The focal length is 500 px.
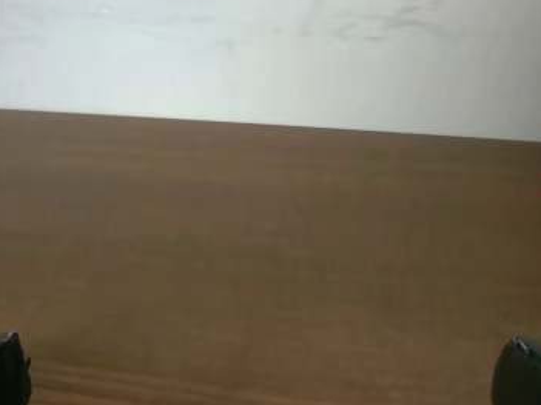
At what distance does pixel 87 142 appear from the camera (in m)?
0.56

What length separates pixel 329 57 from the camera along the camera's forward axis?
1.890 ft

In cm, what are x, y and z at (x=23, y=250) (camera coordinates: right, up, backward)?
(-19.6, -3.8, -39.5)

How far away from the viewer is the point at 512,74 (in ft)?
1.89

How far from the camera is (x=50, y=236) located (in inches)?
16.22

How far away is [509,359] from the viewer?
0.09 metres

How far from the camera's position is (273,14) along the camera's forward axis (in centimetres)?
55.4

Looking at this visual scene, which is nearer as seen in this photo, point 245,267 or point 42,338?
point 42,338

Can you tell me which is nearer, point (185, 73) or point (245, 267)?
point (245, 267)

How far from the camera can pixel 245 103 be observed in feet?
2.01

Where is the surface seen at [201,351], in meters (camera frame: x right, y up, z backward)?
(-0.043, -0.093, -0.317)

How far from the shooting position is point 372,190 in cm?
49.9

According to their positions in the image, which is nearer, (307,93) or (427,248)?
(427,248)

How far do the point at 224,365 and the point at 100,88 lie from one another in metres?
0.43

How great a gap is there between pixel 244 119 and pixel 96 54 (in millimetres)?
195

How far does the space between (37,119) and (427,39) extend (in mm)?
478

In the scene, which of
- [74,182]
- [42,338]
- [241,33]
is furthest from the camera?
[241,33]

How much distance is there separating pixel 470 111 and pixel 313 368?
41.9 cm

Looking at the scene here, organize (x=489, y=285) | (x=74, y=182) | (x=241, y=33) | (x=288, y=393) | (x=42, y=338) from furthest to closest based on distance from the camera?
(x=241, y=33) > (x=74, y=182) > (x=489, y=285) > (x=42, y=338) > (x=288, y=393)

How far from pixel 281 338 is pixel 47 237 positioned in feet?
0.71

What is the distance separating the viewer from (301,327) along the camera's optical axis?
33.9cm

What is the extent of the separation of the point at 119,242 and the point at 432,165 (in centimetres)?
34.1

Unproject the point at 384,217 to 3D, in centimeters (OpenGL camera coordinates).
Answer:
(10.4, -1.3, -45.9)
